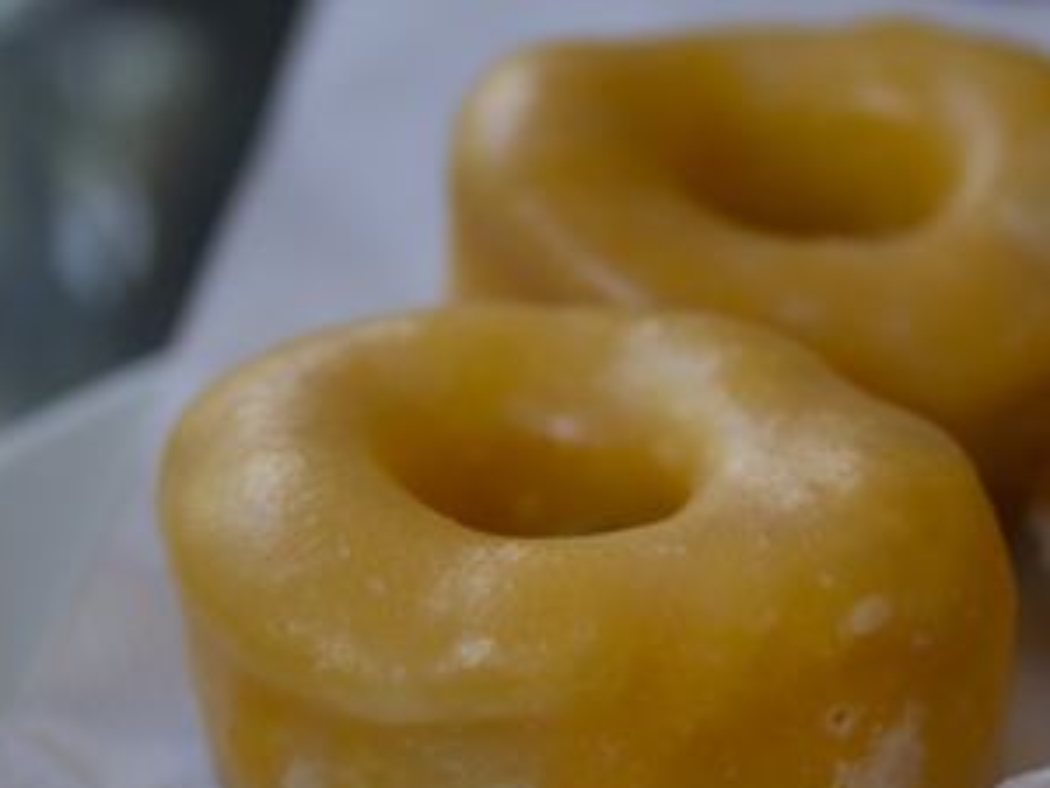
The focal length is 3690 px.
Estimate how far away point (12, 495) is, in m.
0.320
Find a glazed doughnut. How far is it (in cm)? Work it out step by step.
Pixel: (579, 635)
Endpoints: (173, 572), (999, 698)
Size in pixels = √((999 - 173)² + (698 - 572)²) = 836 px
Actual size ≈ 6.2 cm
Distance from the camera = focal length · actual size / size in pixels = 3690 · 6.2 / 836 = 27.4 cm
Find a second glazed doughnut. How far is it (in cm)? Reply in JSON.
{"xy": [831, 211], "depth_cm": 35.0}
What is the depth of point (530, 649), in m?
0.268
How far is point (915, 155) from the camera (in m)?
0.344
